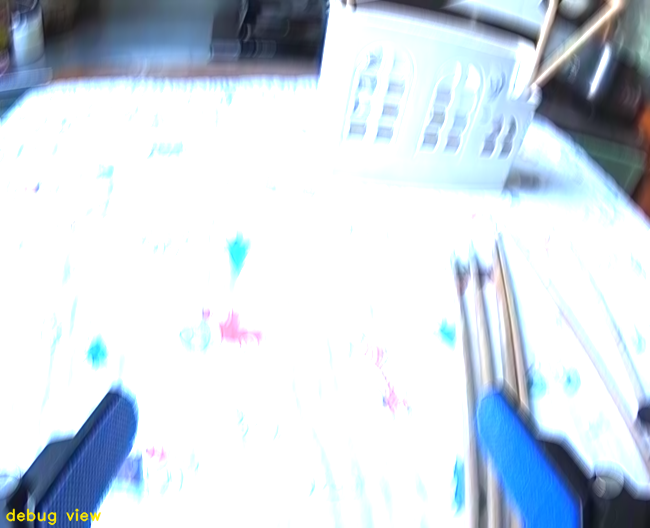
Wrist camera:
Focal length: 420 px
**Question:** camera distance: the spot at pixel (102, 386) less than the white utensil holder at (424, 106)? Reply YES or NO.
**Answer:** YES

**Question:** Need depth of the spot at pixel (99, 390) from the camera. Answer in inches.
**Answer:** 7.1

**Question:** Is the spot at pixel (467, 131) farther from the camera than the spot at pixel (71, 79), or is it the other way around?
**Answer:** spot at pixel (71, 79)

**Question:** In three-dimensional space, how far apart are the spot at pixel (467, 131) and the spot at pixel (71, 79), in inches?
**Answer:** 20.5

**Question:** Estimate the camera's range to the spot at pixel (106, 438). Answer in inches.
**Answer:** 3.4

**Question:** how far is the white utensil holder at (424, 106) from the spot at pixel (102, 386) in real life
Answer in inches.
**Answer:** 11.4

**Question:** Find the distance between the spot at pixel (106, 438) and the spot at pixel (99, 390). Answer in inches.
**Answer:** 4.4

